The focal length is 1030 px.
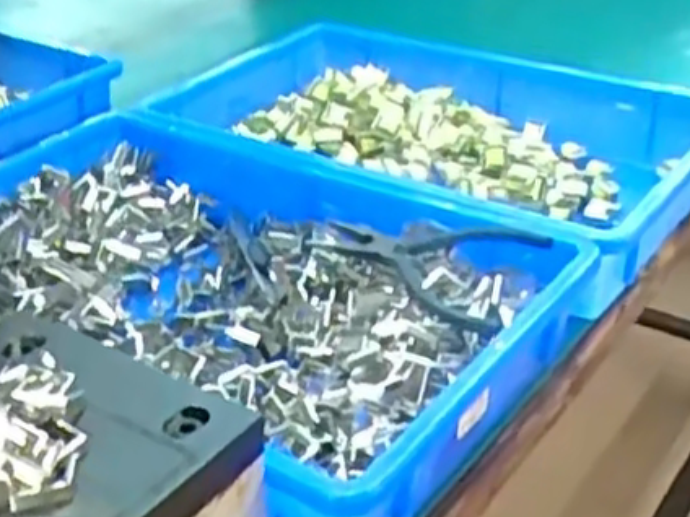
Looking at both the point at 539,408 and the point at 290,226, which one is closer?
the point at 539,408

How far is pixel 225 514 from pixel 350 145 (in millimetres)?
395

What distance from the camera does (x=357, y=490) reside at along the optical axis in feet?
1.28

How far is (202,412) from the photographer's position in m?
0.38

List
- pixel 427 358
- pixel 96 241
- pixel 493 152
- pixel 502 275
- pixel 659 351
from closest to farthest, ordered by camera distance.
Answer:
pixel 427 358
pixel 502 275
pixel 96 241
pixel 493 152
pixel 659 351

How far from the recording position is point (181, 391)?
1.292 ft

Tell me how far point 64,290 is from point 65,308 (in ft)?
0.05

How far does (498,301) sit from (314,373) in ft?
0.34

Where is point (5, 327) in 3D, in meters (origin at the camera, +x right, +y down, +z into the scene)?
(-0.146, 0.030, 0.434)

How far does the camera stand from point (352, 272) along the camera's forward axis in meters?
0.57

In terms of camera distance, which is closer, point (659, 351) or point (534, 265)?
point (534, 265)

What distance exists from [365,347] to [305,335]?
38 mm

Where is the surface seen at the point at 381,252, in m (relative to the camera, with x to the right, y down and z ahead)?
(0.020, -0.003, 0.557)

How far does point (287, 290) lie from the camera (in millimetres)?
580

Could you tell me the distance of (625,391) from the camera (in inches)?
63.75

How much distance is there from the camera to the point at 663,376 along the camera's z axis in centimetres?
161.0

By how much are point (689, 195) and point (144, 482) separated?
45.6 cm

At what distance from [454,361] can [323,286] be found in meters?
0.11

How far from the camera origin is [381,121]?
2.429ft

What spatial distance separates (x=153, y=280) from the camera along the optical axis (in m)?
0.61

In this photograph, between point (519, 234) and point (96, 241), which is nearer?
point (519, 234)

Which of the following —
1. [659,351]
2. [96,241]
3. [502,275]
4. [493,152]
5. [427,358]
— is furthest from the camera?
[659,351]

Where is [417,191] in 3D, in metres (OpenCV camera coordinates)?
(0.042, -0.039, 0.605)
